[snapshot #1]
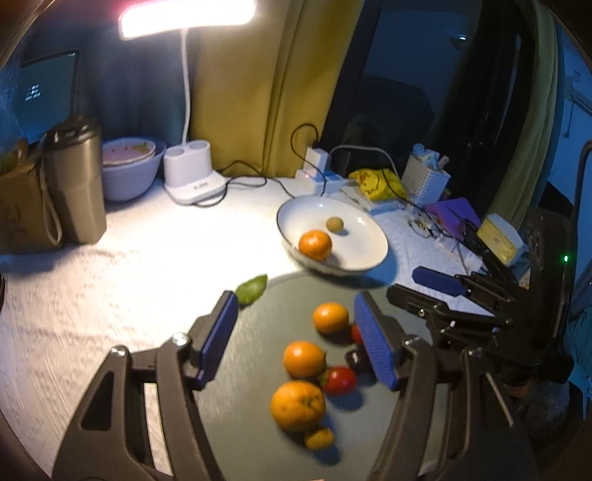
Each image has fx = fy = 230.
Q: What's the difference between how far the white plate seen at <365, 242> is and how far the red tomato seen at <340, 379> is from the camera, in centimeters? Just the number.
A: 19.8
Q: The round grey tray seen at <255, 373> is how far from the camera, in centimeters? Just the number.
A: 17.6
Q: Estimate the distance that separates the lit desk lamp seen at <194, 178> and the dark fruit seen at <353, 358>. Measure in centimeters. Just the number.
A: 37.1
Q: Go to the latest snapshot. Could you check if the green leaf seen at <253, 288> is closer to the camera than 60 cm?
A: Yes.
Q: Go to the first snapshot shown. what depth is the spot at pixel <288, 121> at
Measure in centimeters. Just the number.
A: 40.5
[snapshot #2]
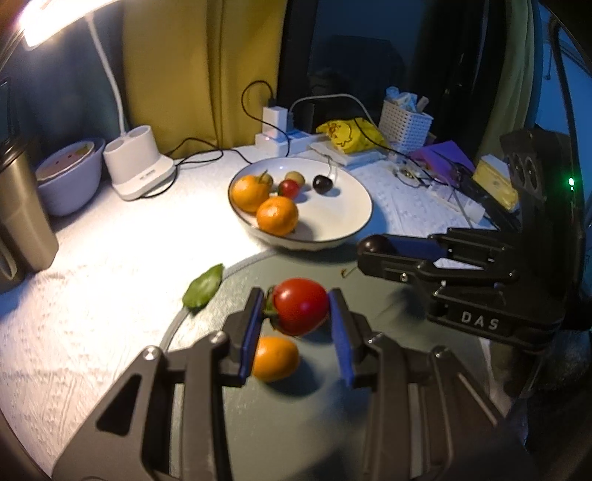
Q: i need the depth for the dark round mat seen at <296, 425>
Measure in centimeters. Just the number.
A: 11.9
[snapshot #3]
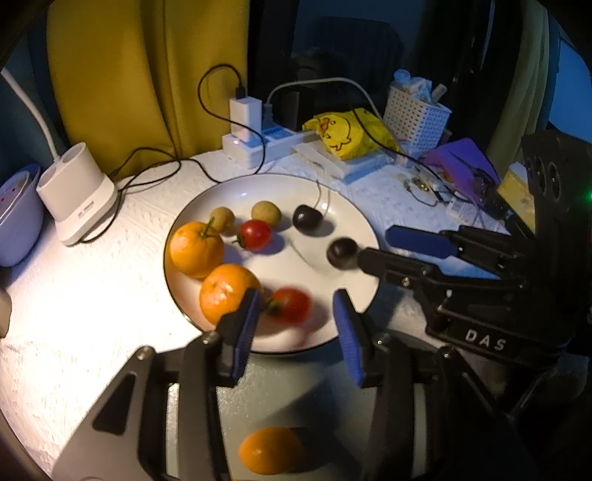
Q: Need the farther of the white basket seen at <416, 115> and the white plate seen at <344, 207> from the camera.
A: white basket
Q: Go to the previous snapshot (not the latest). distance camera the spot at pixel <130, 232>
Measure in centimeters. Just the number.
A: 22.5
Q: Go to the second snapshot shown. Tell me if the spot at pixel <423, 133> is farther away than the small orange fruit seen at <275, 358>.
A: Yes.
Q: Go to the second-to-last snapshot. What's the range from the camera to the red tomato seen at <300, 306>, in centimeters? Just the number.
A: 10.2
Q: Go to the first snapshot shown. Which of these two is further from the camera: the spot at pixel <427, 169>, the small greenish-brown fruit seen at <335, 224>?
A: spot at pixel <427, 169>
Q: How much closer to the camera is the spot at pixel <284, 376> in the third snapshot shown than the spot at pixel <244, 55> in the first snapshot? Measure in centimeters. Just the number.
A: 13.7
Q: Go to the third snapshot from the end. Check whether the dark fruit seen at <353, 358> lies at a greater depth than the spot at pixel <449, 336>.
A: Yes.
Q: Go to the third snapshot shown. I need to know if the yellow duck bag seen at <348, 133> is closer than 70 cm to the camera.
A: Yes.
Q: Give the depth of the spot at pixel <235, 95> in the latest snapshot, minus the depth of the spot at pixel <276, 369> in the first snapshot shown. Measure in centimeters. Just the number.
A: 6.8
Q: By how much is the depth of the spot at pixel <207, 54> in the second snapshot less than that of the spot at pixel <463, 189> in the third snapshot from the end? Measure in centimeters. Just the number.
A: 65.7
